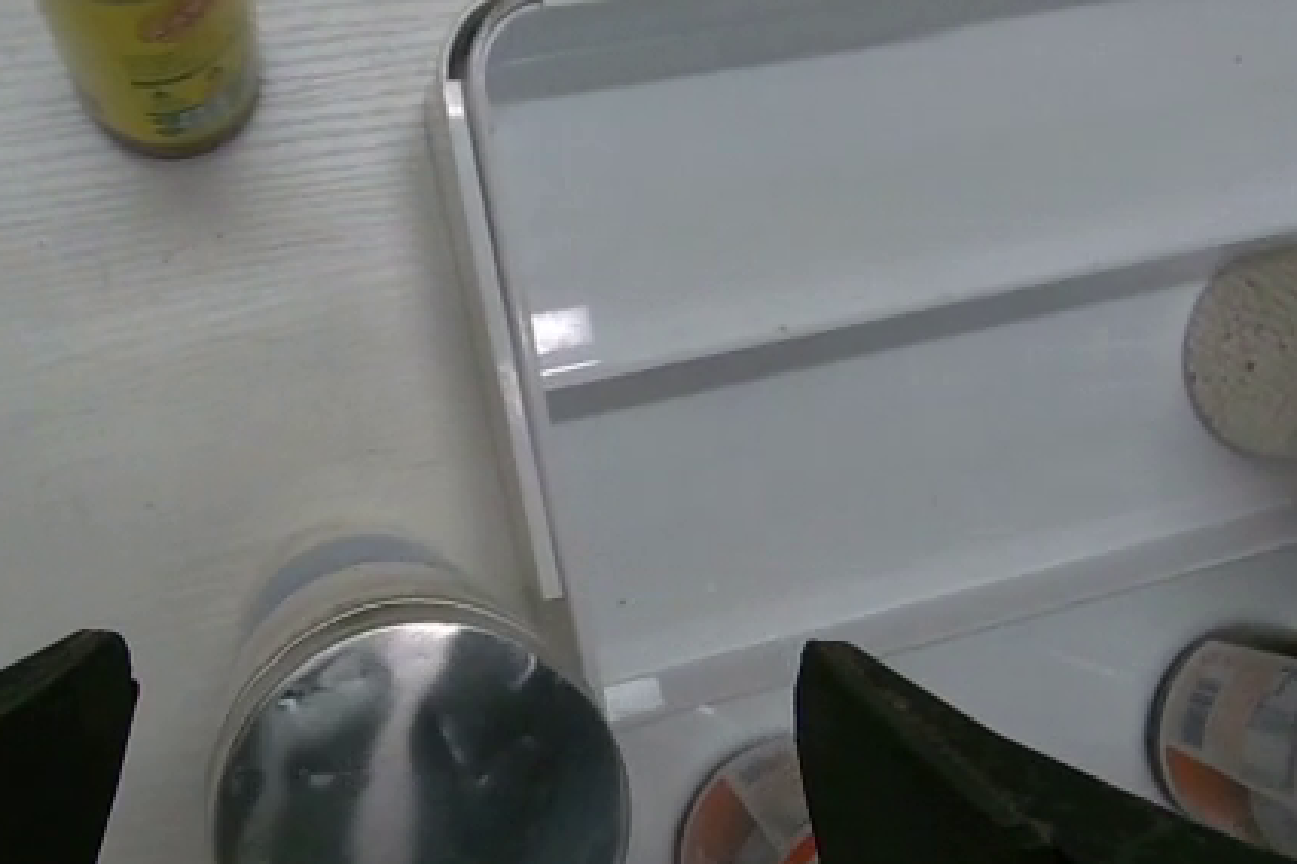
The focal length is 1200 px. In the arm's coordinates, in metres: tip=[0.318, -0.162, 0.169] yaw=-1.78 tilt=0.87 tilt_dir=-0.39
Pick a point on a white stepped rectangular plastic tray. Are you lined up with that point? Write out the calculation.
White stepped rectangular plastic tray: at (920, 184)
Going straight down, the gripper lands at: (445, 656)
Gap right in the picture ≈ 0.149 m
Gap up in the picture ≈ 0.102 m
Picture right, in the arm's axes = (cos(yaw), sin(yaw)) = (cos(-1.78), sin(-1.78)) = (-0.208, -0.978)
Picture up, in the arm's axes = (-sin(yaw), cos(yaw)) = (0.978, -0.208)
Move = gap right × picture right + gap up × picture up = 0.149 × (-0.208, -0.978) + 0.102 × (0.978, -0.208) = (0.069, -0.167) m
Target = tip + move = (0.318, -0.162) + (0.069, -0.167) = (0.387, -0.329) m
Distance to move = √(0.069² + (-0.167)²) = 0.181 m
Lined up (within 0.02 m)? 0.181 ≥ 0.02, so no
